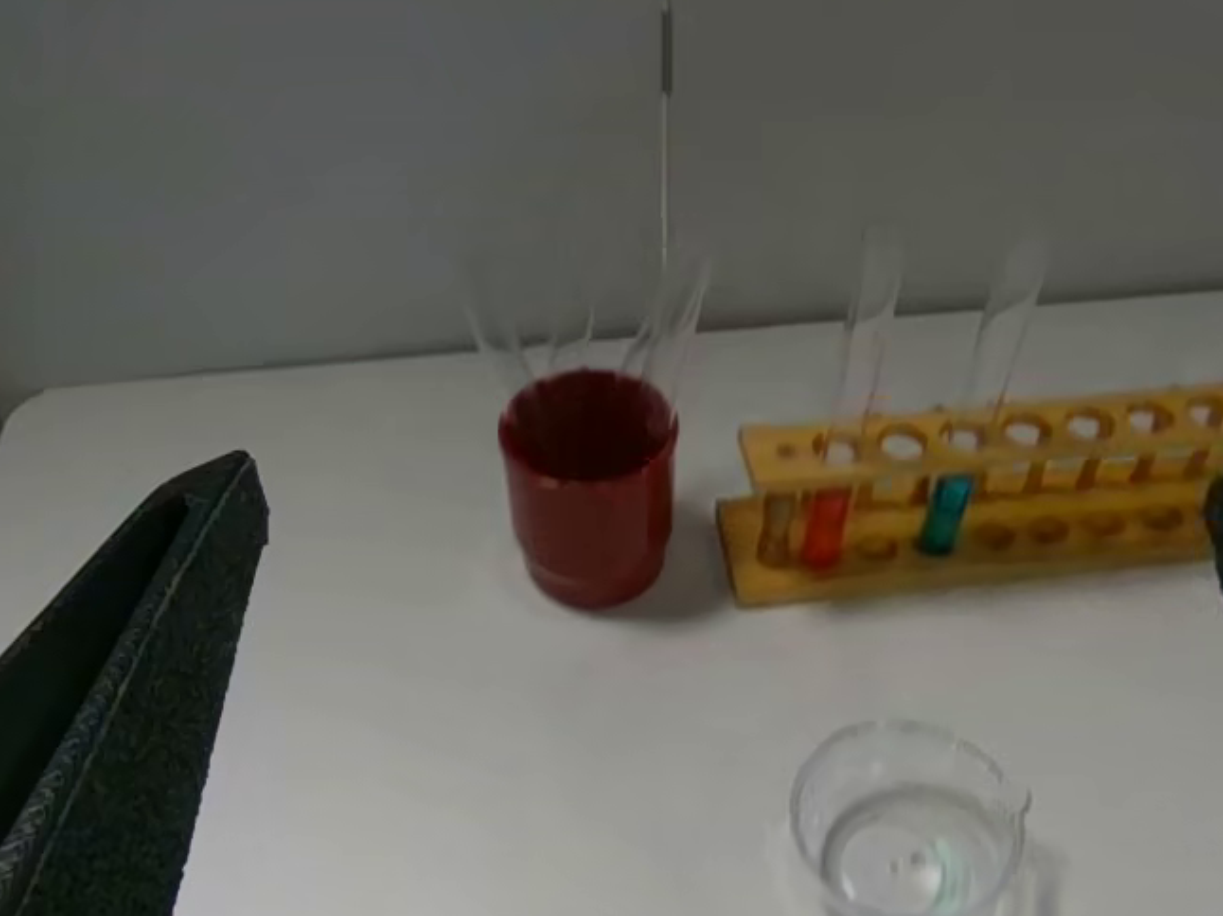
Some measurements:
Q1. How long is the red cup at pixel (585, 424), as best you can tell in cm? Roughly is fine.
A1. About 11cm

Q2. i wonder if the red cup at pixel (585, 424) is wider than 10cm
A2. No

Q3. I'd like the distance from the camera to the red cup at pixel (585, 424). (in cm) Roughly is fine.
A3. About 58cm

